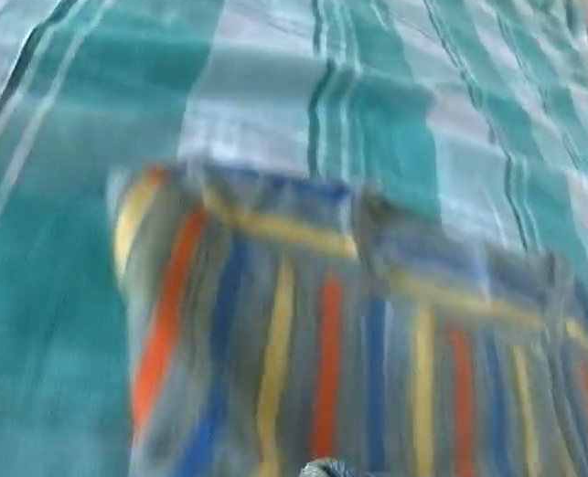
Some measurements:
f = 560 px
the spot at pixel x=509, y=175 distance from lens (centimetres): 43.9
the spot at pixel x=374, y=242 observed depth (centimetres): 31.1
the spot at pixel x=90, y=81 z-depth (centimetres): 28.2
